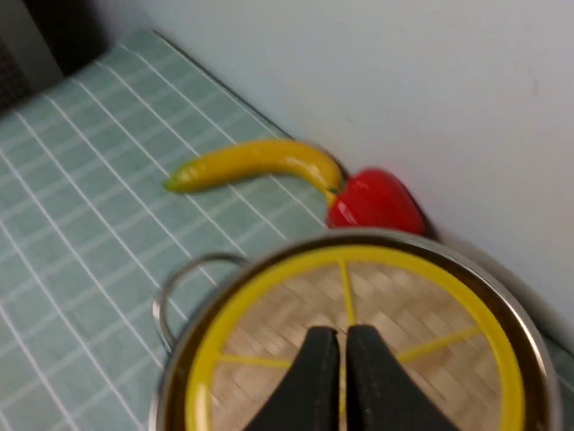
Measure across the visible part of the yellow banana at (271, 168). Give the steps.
Actual size ≈ 16.0 cm
Endpoints: (187, 162), (341, 174)
Apparent size = √((341 - 187)² + (174 - 162)²) = 154 px
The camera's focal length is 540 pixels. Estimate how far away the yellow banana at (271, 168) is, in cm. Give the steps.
Distance from the camera = focal length · actual size / apparent size = 540 · 16.0 / 154 = 56.1 cm
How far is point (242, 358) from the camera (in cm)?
36.2
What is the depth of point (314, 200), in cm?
54.6
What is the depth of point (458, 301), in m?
0.381
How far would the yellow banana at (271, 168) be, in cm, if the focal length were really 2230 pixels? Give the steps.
Distance from the camera = focal length · actual size / apparent size = 2230 · 16.0 / 154 = 231.7 cm
